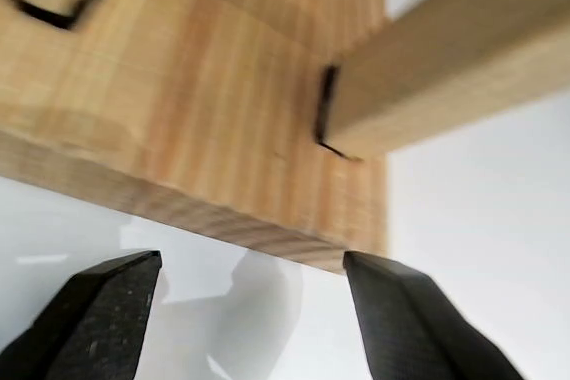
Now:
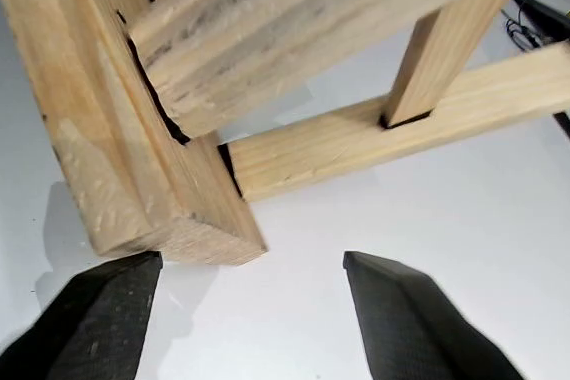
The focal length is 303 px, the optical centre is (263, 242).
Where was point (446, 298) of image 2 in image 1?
on the gripper
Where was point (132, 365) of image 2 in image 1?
on the gripper
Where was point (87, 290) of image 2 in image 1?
on the gripper
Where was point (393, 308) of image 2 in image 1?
on the gripper
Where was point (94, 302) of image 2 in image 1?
on the gripper
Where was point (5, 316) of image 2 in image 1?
out of view
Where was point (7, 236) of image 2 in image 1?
out of view
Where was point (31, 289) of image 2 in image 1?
out of view
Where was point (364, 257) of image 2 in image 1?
on the gripper
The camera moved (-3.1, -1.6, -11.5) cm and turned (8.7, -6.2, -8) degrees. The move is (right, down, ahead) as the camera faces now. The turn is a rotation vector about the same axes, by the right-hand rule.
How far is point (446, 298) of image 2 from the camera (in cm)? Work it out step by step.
Match in image 1: it moves with the camera, so can't triangulate
Depth by eye ≈ 6.6 cm
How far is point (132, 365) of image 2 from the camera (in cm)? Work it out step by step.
Match in image 1: it moves with the camera, so can't triangulate
Depth by eye ≈ 8.2 cm
